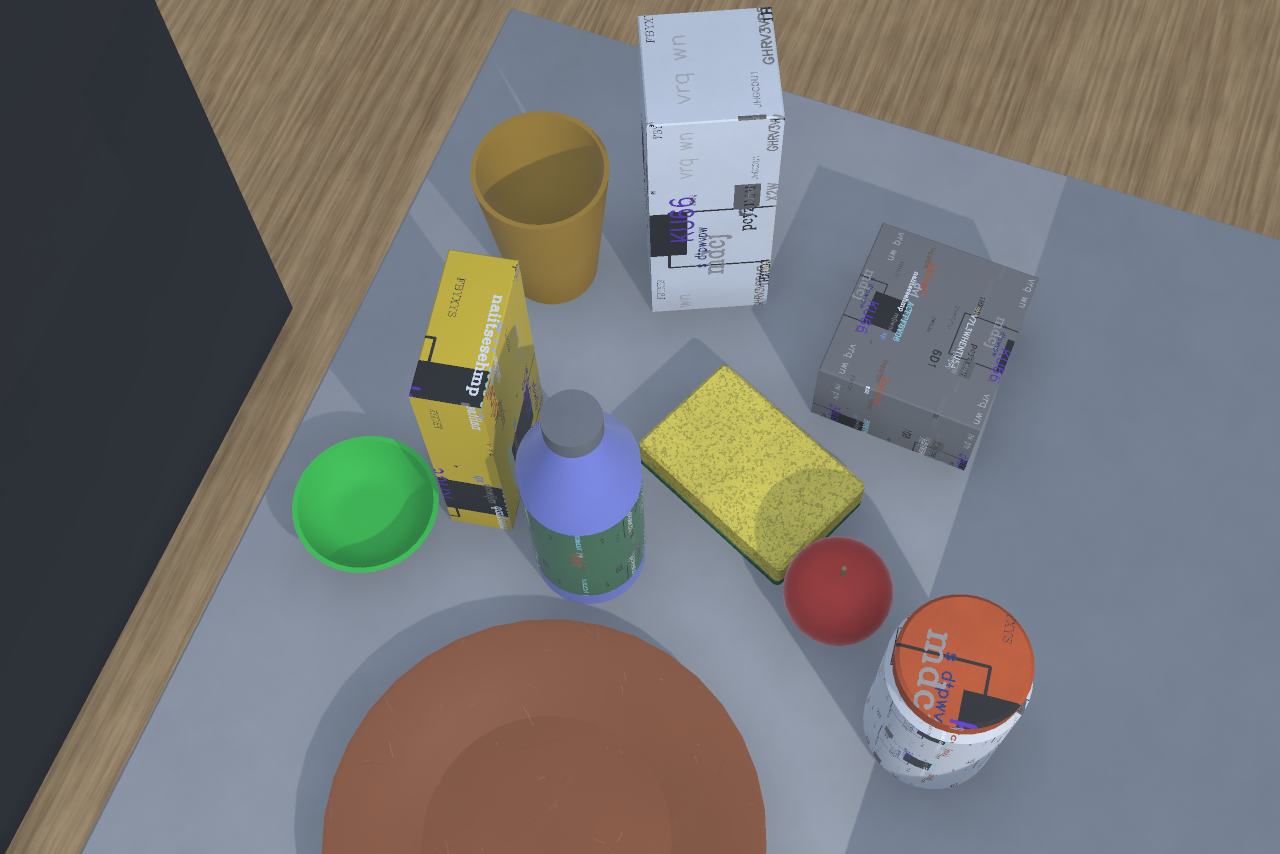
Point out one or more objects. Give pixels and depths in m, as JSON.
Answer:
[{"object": "sponge", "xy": [750, 472], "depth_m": 0.935}, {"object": "box", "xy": [710, 155], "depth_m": 0.857}]

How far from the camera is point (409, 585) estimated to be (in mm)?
942

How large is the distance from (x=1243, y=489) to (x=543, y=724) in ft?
1.39

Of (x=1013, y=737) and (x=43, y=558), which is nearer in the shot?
(x=1013, y=737)

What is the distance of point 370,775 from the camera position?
88.1 centimetres

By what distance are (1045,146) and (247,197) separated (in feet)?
2.88

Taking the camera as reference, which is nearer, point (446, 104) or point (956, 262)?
point (956, 262)

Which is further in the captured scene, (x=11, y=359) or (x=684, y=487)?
(x=11, y=359)

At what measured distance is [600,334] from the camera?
39.55 inches

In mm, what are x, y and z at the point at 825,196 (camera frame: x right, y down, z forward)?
(116, -145, 1041)

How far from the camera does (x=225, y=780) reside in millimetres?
898

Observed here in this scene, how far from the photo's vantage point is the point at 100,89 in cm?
126.1

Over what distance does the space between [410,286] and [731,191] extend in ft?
0.77

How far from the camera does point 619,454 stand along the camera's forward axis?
81.1cm

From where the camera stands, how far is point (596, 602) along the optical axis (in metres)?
0.93

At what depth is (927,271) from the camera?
951 millimetres

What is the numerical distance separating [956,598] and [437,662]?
0.937ft

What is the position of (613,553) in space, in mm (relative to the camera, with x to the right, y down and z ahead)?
(-14, 66, 871)
